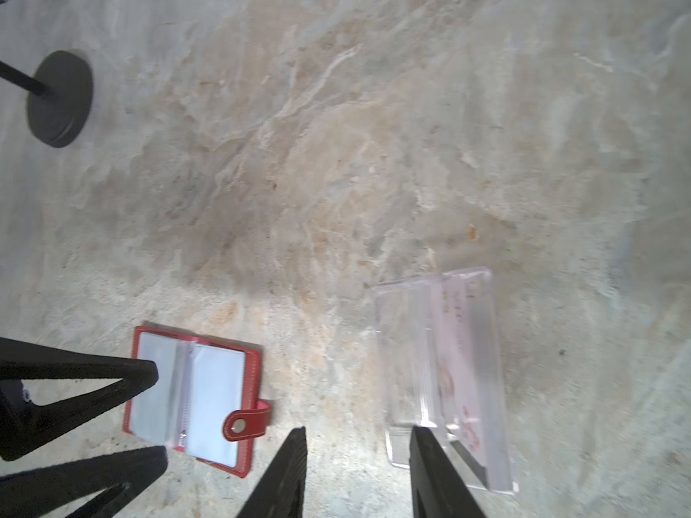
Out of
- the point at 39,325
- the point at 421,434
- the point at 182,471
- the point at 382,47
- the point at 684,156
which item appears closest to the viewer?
the point at 421,434

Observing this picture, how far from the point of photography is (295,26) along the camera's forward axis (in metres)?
0.294

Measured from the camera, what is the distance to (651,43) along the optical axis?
0.610 feet

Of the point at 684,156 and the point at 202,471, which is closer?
the point at 684,156

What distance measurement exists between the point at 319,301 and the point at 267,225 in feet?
0.281

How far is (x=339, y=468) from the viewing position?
0.224 meters

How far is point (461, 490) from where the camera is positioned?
63 millimetres

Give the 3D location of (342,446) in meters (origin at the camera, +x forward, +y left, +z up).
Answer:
(0.225, 0.002, -0.142)

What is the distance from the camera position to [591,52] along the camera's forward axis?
19.7 centimetres

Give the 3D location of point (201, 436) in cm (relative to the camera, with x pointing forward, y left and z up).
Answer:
(26.6, 13.3, -15.5)

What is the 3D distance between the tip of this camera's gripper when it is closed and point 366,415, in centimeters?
14.4

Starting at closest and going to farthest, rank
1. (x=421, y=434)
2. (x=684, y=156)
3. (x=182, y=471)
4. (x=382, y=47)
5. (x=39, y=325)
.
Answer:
(x=421, y=434) → (x=684, y=156) → (x=382, y=47) → (x=182, y=471) → (x=39, y=325)

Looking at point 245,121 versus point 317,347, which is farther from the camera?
point 245,121

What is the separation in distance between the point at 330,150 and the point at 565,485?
285 mm

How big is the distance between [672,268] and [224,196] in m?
0.350

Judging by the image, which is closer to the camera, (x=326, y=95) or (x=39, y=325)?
(x=326, y=95)

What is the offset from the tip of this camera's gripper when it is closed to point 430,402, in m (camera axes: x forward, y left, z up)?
(0.113, -0.059, -0.041)

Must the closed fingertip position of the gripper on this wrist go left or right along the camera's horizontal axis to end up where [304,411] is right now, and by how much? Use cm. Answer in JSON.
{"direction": "left", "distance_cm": 3.7}

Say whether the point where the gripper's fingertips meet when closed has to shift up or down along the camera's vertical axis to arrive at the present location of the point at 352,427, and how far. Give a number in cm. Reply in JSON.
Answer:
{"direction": "down", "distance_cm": 6.9}

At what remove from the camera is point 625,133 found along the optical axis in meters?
0.184

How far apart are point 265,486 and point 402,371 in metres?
0.163

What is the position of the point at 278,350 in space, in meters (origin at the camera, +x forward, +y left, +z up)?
(0.257, 0.059, -0.077)

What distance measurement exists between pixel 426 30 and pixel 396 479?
1.080 feet

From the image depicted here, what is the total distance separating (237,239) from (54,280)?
293mm

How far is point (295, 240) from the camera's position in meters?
0.265

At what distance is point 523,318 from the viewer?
19.1cm

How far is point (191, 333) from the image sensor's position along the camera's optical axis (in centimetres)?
29.6
